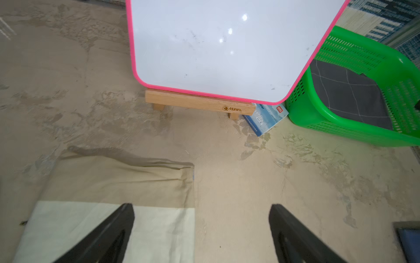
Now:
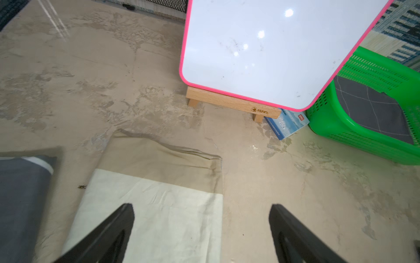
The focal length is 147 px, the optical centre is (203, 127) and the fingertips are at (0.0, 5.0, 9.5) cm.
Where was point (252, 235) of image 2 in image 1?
[230, 246]
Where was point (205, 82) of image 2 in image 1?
[166, 82]
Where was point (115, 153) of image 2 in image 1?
[62, 178]
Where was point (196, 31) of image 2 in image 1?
[143, 23]
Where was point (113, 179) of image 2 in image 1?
[62, 209]
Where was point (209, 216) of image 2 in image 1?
[179, 235]
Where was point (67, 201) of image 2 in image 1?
[6, 242]
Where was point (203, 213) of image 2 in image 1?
[172, 232]
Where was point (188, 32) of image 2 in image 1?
[133, 29]
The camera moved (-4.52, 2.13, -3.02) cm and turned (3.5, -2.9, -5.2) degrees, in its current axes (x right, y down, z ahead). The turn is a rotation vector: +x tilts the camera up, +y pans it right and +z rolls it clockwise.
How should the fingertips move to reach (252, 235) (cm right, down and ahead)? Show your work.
Same point in image 1: (230, 246)
Lens distortion: small
With the camera's turn undone = (230, 246) rotated by (-3.5, 2.9, 5.2) degrees = (227, 265)
Shift in y = 265 - 235 = 30 px
Pixels from centre = 265 - 127 = 138 px
Depth = (focal length · move down - pixels from centre · move ahead) / shift = (147 · 2.13 - 138 · (-3.02)) / 30 = (313.11 - (-416.76)) / 30 = 729.87 / 30 = 24.3 cm
Right of the camera ≈ 8.1 cm
Down from the camera ≈ 16.7 cm
From the fingertips = (right, down, depth) - fingertips = (8.1, 16.7, 24.3) - (0.0, 5.0, 9.5) = (8.1, 11.7, 14.8) cm
Between the fingers? no
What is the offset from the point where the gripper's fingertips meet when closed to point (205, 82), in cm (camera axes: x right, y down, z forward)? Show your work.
Same point in image 1: (166, 82)
Lens distortion: small
With the camera's turn undone = (166, 82) rotated by (-3.5, 2.9, 5.2) degrees = (178, 89)
Shift in x = 178 - 205 = -27 px
Pixels from centre = 178 - 203 = -25 px
Depth = (focal length · move right - pixels from centre · move ahead) / shift = (147 · (-4.52) - (-25) · (-3.02)) / (-27) = (-664.44 - 75.5) / (-27) = -739.94 / (-27) = 27.4 cm
Right of the camera ≈ 0.3 cm
Down from the camera ≈ -7.9 cm
From the fingertips = (right, down, depth) - fingertips = (0.3, -7.9, 27.4) - (0.0, 5.0, 9.5) = (0.3, -12.9, 17.9) cm
Between the fingers? no
